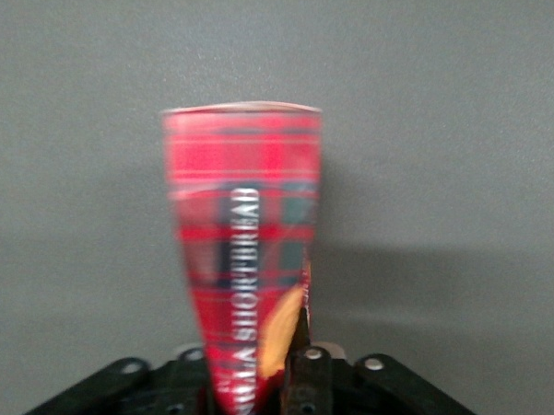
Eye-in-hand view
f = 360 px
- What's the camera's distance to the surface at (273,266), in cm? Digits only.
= 10.2
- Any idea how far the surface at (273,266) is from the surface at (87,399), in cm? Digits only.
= 6.1
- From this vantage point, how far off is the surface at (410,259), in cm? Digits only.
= 19.9
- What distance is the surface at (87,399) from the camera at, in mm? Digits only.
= 96
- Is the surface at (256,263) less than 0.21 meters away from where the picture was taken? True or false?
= true
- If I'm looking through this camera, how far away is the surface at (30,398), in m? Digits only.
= 0.212
